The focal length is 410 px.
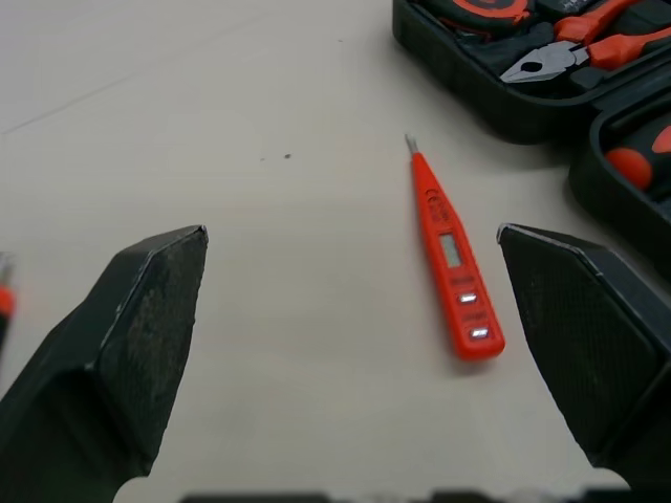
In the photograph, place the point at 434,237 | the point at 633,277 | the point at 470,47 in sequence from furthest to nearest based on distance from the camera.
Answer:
the point at 470,47, the point at 434,237, the point at 633,277

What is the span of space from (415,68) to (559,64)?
7.9 cm

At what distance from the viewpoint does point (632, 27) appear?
0.240 metres

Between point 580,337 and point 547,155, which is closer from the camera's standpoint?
point 580,337

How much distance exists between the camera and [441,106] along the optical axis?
0.230 m

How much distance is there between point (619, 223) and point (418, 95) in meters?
0.123

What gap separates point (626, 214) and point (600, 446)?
14.0cm

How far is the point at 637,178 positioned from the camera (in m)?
0.177

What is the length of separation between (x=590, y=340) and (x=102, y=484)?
0.079 meters

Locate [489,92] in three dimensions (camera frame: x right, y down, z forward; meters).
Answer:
(0.079, -0.081, 0.209)

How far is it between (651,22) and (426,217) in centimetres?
19.0

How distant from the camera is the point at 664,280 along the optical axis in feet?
0.536

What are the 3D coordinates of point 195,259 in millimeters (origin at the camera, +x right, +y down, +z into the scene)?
(-30, 2, 91)

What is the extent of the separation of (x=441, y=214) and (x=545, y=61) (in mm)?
113

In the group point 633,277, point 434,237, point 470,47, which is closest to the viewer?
point 633,277

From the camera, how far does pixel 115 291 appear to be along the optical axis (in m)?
0.062

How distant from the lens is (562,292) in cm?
7.3

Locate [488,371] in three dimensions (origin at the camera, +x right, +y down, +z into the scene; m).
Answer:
(0.055, 0.043, 0.147)

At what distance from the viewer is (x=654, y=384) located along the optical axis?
2.17 inches

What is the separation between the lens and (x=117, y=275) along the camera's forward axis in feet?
0.214

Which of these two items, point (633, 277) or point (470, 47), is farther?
point (470, 47)

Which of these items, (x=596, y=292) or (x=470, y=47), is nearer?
(x=596, y=292)

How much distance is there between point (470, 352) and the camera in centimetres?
14.8
